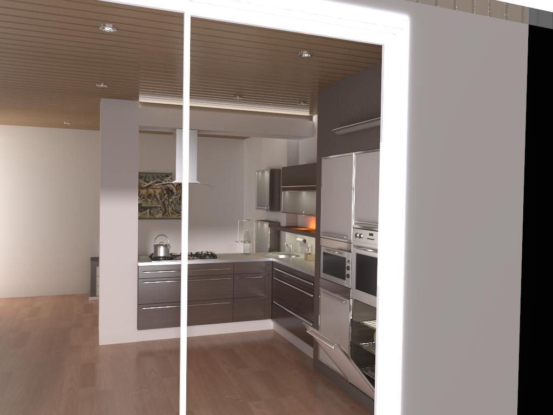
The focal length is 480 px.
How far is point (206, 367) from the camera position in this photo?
465 centimetres

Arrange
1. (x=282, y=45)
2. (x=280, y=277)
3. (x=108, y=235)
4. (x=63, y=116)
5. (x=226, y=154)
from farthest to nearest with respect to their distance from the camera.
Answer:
(x=226, y=154) > (x=63, y=116) > (x=280, y=277) > (x=108, y=235) > (x=282, y=45)

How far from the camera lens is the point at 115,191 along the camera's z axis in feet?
17.3

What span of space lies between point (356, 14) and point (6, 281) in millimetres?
7227

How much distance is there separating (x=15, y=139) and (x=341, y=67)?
5907 millimetres

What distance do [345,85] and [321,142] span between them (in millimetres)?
630

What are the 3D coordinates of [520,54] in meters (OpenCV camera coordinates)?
(1.42, -0.89, 2.79)

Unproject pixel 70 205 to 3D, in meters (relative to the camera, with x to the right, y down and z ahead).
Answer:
(-3.36, -0.04, 7.82)

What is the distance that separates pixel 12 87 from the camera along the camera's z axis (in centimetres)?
473

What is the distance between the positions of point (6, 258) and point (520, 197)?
24.3 ft

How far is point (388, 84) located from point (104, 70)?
2.57 m

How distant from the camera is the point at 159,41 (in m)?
3.23

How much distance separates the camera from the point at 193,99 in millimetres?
5177

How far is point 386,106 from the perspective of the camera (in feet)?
8.32

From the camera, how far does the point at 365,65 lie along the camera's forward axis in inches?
147

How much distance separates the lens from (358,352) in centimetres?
407

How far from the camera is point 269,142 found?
7.20m

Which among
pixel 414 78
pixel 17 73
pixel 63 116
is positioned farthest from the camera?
pixel 63 116

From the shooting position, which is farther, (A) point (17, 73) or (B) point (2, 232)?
(B) point (2, 232)

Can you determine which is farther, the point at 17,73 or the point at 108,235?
the point at 108,235

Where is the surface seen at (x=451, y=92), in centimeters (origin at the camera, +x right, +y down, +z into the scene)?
(95, -63, 262)

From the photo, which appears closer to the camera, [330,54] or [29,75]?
[330,54]

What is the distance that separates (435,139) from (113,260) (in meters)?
3.91
